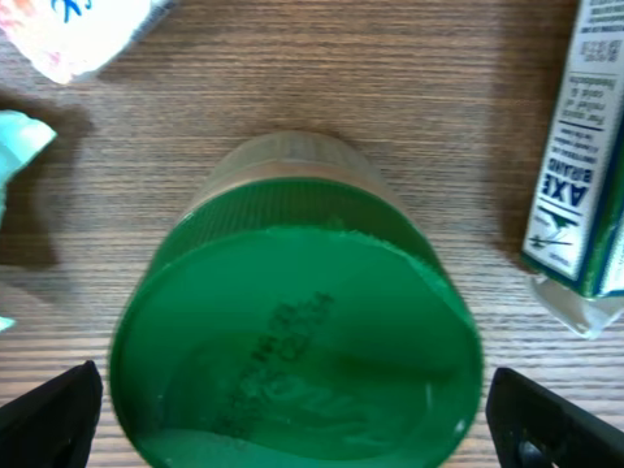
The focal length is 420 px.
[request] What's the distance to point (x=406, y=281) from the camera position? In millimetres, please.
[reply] 68 millimetres
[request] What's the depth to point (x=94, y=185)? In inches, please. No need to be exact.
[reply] 6 inches
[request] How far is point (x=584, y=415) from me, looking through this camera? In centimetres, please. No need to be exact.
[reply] 7 centimetres
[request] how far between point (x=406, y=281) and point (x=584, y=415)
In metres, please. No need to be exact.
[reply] 0.04 metres
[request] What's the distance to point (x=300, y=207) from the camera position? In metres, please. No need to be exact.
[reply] 0.07 metres
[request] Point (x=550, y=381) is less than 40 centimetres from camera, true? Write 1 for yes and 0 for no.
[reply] 1
